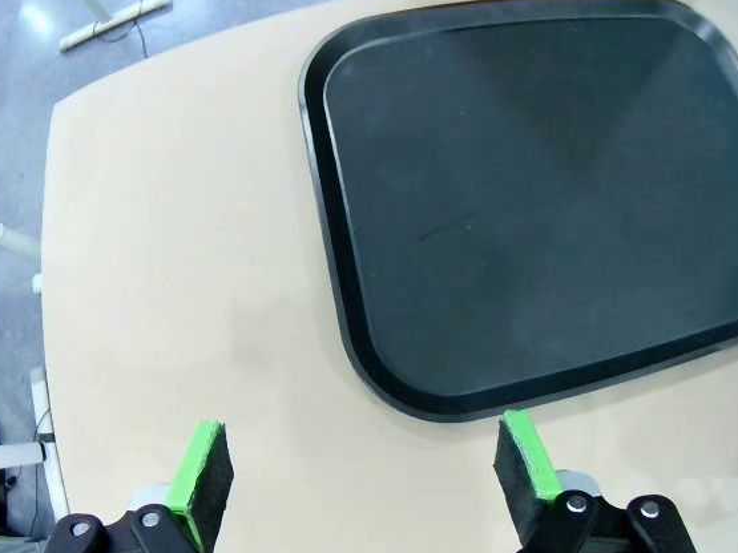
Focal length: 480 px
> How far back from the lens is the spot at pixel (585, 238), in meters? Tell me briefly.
Around 0.264 meters.
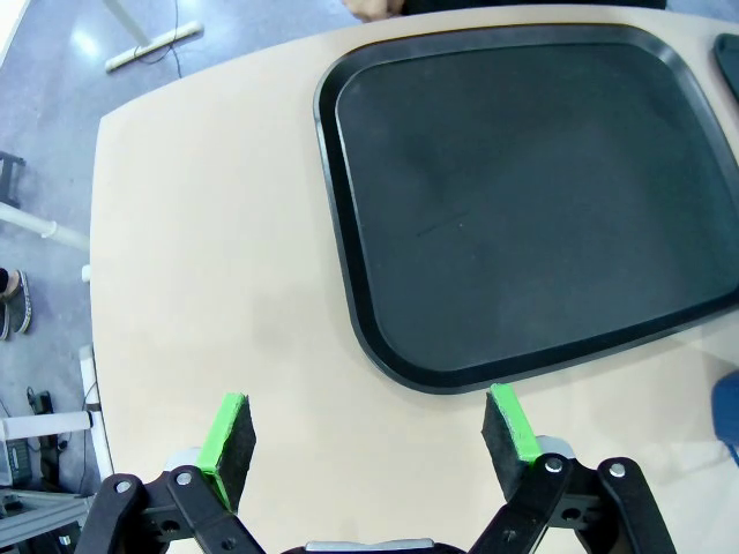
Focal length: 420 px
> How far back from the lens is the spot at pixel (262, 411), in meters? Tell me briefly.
Around 0.265 meters.
